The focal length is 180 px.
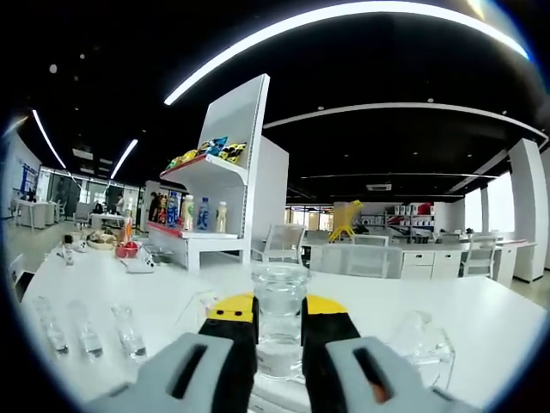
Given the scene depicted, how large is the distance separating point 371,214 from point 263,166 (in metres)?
4.20

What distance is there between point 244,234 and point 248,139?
22.64 inches

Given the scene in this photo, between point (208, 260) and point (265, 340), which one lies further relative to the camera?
point (208, 260)

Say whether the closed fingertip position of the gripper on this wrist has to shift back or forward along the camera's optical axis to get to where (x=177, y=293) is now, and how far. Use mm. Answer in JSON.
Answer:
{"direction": "forward", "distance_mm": 313}

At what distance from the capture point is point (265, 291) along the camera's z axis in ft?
0.32

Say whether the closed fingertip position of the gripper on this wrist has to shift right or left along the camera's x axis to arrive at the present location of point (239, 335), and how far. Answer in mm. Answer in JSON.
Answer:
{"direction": "left", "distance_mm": 30}

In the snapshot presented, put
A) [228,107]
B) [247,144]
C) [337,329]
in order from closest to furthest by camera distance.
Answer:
1. [337,329]
2. [247,144]
3. [228,107]

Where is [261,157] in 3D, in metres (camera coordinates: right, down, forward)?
(-0.376, -0.913, 3.174)

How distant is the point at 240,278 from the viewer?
0.71 metres

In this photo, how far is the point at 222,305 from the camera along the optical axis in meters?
0.09

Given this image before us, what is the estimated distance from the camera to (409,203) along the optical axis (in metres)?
5.25

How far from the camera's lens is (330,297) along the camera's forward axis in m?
0.55

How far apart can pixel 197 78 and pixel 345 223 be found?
2648 mm

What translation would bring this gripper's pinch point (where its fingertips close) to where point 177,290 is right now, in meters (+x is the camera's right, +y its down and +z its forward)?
(-0.350, 0.212, 0.339)

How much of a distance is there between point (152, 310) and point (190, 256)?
0.41 m

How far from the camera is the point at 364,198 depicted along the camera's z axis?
5811 millimetres

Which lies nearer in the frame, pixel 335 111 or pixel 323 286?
pixel 323 286

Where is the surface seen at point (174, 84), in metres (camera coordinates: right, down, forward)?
(-1.574, -1.794, 1.831)

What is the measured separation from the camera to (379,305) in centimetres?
44.9

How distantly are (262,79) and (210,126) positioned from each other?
59.3 cm

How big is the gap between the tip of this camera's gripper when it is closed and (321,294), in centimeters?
53.0

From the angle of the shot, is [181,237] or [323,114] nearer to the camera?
[181,237]

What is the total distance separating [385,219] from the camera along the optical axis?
5.56 meters

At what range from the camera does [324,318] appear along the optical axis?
0.08m

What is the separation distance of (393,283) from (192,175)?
1.23m

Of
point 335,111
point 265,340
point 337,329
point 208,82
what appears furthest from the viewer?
point 335,111

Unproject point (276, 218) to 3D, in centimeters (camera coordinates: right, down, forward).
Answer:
(-11.9, 22.2, 348.0)
